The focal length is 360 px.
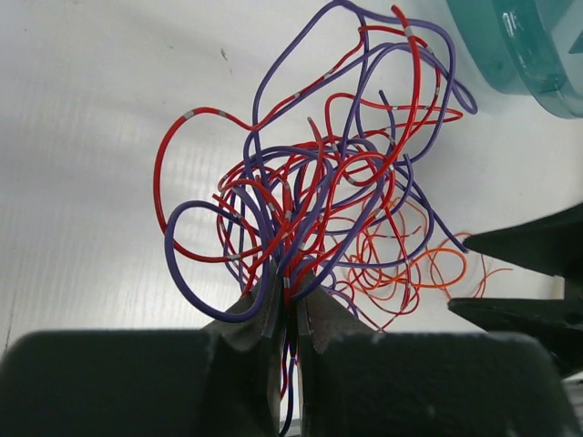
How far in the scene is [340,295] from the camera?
0.310 metres

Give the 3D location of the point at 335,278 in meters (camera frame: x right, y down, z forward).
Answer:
(0.036, 0.046, 0.307)

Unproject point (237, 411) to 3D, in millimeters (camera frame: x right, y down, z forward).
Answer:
(-8, 28, 53)

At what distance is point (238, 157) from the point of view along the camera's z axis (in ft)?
0.818

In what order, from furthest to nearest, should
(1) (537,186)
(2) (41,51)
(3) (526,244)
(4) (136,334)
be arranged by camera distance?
1. (1) (537,186)
2. (3) (526,244)
3. (2) (41,51)
4. (4) (136,334)

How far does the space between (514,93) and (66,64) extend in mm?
373

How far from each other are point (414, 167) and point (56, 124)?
28.0cm

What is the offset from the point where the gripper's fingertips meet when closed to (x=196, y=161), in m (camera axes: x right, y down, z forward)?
(-0.063, -0.059, 0.087)

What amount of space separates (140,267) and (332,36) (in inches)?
8.45

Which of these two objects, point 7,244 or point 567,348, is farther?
point 567,348

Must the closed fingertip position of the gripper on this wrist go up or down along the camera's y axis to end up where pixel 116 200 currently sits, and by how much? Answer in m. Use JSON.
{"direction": "up", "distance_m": 0.032}

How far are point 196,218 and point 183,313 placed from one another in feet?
0.223

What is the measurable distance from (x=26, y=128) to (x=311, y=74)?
0.184 meters

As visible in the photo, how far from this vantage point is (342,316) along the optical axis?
8.5 centimetres

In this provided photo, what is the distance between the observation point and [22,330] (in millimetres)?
206

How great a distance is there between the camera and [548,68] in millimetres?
271

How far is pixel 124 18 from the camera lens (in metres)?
0.202

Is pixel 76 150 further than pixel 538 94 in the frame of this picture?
No

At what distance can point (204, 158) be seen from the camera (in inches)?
9.38

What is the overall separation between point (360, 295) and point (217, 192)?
0.542 feet

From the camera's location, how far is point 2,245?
7.66 inches

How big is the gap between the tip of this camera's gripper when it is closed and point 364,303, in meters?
0.204

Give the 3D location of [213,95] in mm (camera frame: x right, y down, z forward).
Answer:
(-53, -85, 233)

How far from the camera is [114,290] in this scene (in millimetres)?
227

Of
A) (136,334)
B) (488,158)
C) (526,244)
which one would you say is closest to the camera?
(136,334)

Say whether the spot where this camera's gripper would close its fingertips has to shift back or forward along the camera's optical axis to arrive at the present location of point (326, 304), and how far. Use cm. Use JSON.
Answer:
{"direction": "back", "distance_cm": 5.6}
